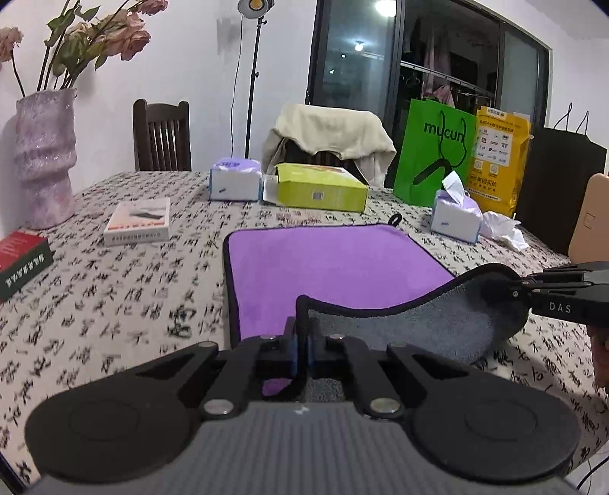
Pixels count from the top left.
Query: Which sits further from the lens, the spot at pixel (369, 236) or the spot at pixel (136, 139)?
Result: the spot at pixel (136, 139)
Query: Could you estimate how much farther the spot at pixel (263, 170) is from the camera than the spot at pixel (241, 261)?
Result: 115.9 cm
Query: If I'm looking through this camera, how far away is the spot at pixel (326, 246)?
Result: 38.1 cm
Query: What distance is the spot at pixel (271, 101) from the camera at?
Result: 169.1 cm
